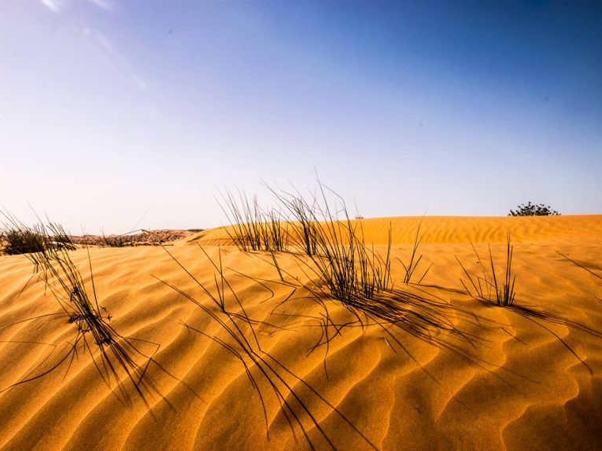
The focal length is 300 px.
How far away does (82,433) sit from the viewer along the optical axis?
3.74ft

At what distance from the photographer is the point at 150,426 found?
1143 mm

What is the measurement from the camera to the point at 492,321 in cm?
173

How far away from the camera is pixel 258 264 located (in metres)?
2.80

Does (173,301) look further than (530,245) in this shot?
No

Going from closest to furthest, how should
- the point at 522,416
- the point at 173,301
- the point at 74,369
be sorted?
the point at 522,416
the point at 74,369
the point at 173,301

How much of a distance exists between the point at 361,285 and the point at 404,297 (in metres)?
0.33

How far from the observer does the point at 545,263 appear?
129 inches

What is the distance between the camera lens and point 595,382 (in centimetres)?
122

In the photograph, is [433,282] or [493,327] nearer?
[493,327]

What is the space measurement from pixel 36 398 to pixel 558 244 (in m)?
6.81

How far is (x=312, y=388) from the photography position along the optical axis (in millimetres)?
1255

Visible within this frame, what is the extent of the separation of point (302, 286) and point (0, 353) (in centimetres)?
175

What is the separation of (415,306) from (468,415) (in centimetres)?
83

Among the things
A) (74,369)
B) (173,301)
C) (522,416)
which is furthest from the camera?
(173,301)

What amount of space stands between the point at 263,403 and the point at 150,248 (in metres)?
2.98

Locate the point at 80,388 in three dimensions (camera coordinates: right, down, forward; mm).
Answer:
(-982, 727, 1328)

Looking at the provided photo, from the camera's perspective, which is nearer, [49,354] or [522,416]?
[522,416]

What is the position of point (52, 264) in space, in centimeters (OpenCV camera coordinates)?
(-242, 39, 290)

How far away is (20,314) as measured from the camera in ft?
6.29

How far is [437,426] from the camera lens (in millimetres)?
1078

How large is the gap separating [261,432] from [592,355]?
155 centimetres

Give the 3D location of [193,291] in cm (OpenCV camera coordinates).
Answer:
(-78, 48, 217)
